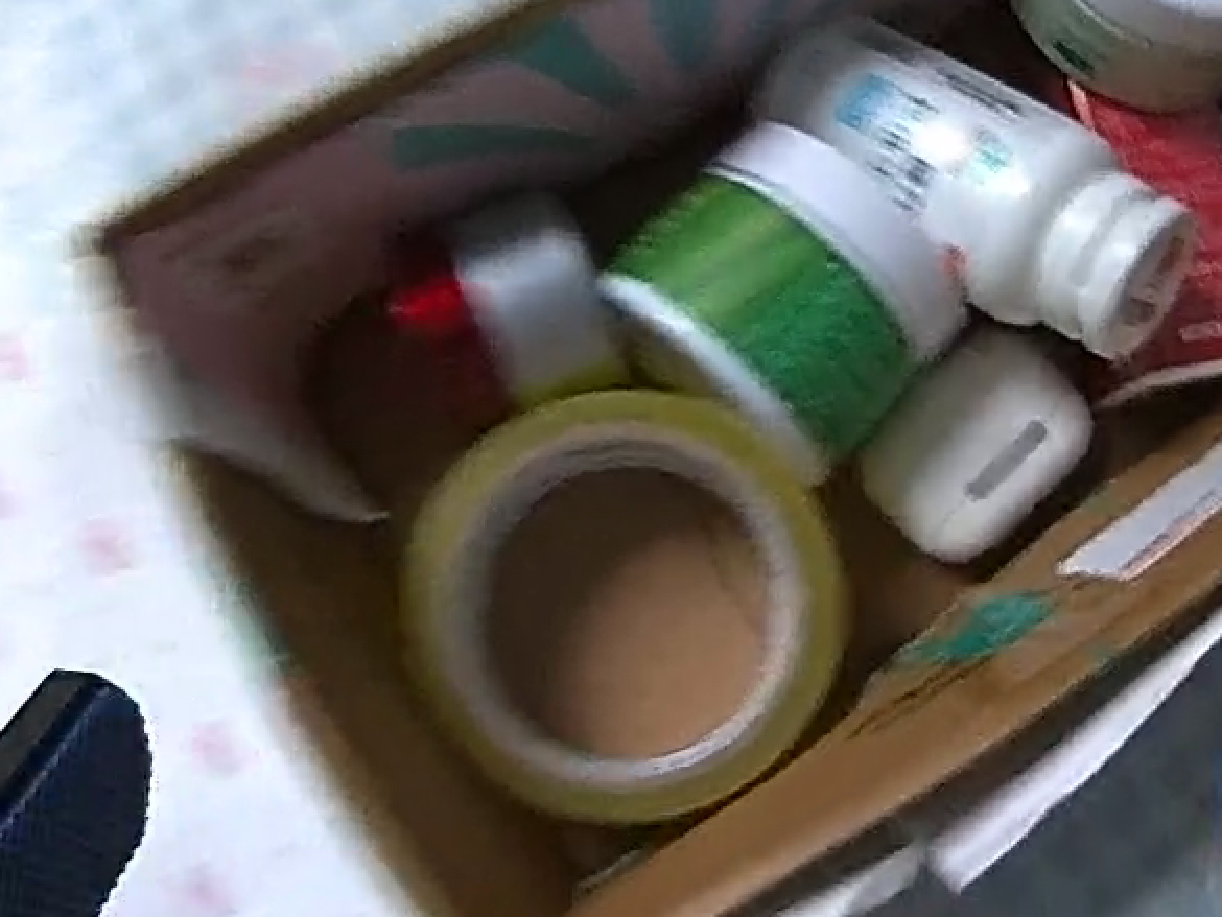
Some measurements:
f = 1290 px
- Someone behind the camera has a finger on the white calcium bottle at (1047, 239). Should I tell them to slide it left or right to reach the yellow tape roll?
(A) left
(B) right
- A
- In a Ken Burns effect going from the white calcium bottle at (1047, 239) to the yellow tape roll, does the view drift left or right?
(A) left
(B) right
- A
